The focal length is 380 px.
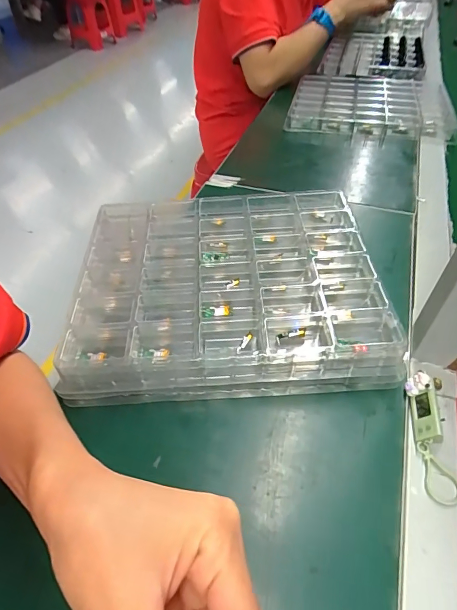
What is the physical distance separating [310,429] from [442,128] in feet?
1.985

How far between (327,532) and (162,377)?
0.551 ft

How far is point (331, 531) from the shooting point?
270 mm

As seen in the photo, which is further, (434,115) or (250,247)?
(434,115)

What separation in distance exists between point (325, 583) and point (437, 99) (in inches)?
32.69

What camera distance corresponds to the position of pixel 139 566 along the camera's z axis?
144 mm

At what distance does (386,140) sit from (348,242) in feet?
1.140

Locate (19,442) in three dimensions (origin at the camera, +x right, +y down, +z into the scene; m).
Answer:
(-0.123, 0.081, 0.226)

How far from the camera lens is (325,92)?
2.405ft

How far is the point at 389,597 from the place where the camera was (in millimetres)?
244

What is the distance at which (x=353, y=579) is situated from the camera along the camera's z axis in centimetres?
25.1

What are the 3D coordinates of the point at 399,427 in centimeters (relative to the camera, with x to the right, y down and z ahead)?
(14.1, 10.1, 31.8)

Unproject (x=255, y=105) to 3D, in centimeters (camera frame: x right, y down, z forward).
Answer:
(6.3, -45.9, 88.5)

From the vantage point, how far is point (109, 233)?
453 mm

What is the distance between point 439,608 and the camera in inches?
9.46

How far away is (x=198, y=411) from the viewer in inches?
13.27

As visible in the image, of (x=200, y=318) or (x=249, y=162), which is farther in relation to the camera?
(x=249, y=162)

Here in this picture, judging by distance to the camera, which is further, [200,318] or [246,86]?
[246,86]

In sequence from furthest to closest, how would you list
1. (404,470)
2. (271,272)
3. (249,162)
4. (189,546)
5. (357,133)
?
1. (249,162)
2. (357,133)
3. (271,272)
4. (404,470)
5. (189,546)

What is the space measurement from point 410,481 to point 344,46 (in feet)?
3.192

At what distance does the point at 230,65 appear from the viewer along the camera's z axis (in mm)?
838

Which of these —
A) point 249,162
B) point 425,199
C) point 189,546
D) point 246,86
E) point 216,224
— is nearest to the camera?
point 189,546

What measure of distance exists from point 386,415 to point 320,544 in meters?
0.118
